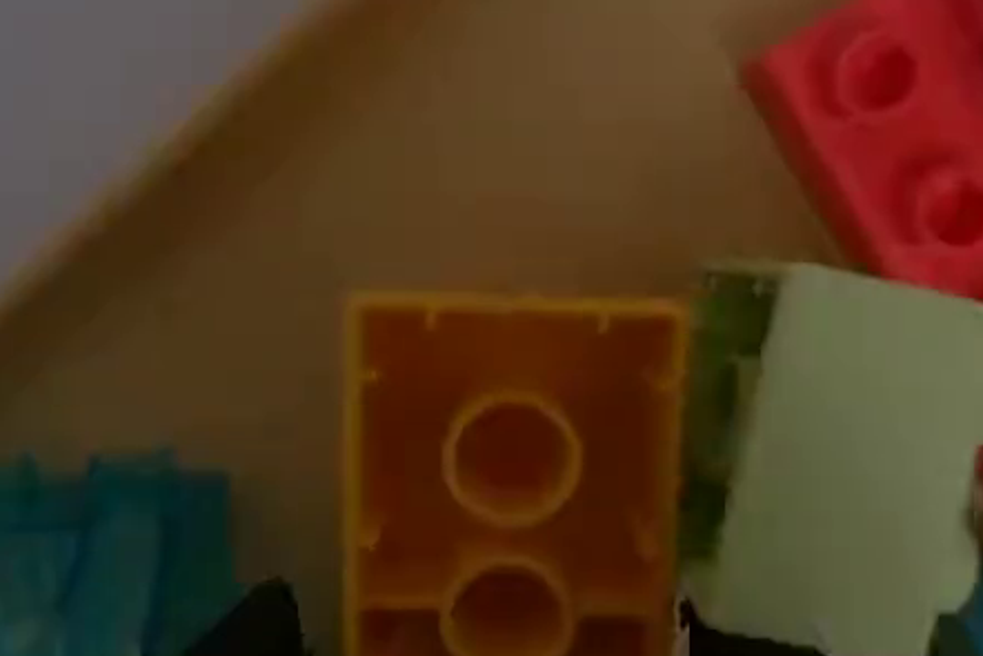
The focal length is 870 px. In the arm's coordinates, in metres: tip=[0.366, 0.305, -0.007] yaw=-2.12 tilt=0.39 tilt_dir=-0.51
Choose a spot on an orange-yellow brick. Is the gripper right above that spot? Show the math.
Orange-yellow brick: at (514, 532)
Where the gripper would land: (499, 621)
Error right in the picture ≈ 0.001 m
Error up in the picture ≈ 0.014 m
Picture right, in the arm's axes = (cos(yaw), sin(yaw)) = (cos(-2.12), sin(-2.12)) = (-0.522, -0.853)
Picture up, in the arm's axes = (-sin(yaw), cos(yaw)) = (0.853, -0.522)
Move = error right × picture right + error up × picture up = 0.001 × (-0.522, -0.853) + 0.014 × (0.853, -0.522) = (0.011, -0.008) m
Goal = tip + move = (0.366, 0.305) + (0.011, -0.008) = (0.377, 0.297) m
Length of the move = √(0.011² + (-0.008)²) = 0.014 m
Lined up (within 0.02 m)? 0.014 < 0.02, so yes
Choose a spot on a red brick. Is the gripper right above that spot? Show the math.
Red brick: at (955, 199)
Where the gripper would land: (499, 621)
Error right in the picture ≈ 0.050 m
Error up in the picture ≈ 0.046 m
Picture right, in the arm's axes = (cos(yaw), sin(yaw)) = (cos(-2.12), sin(-2.12)) = (-0.522, -0.853)
Picture up, in the arm's axes = (-sin(yaw), cos(yaw)) = (0.853, -0.522)
Move = error right × picture right + error up × picture up = 0.050 × (-0.522, -0.853) + 0.046 × (0.853, -0.522) = (0.013, -0.067) m
Goal = tip + move = (0.366, 0.305) + (0.013, -0.067) = (0.379, 0.238) m
Length of the move = √(0.013² + (-0.067)²) = 0.068 m
Lined up (within 0.02 m)? 0.068 ≥ 0.02, so no
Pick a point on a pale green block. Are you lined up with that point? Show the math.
Pale green block: at (855, 456)
Where the gripper would land: (499, 621)
Error right in the picture ≈ 0.031 m
Error up in the picture ≈ 0.022 m
Picture right, in the arm's axes = (cos(yaw), sin(yaw)) = (cos(-2.12), sin(-2.12)) = (-0.522, -0.853)
Picture up, in the arm's axes = (-sin(yaw), cos(yaw)) = (0.853, -0.522)
Move = error right × picture right + error up × picture up = 0.031 × (-0.522, -0.853) + 0.022 × (0.853, -0.522) = (0.003, -0.038) m
Goal = tip + move = (0.366, 0.305) + (0.003, -0.038) = (0.369, 0.267) m
Length of the move = √(0.003² + (-0.038)²) = 0.038 m
Lined up (within 0.02 m)? 0.038 ≥ 0.02, so no
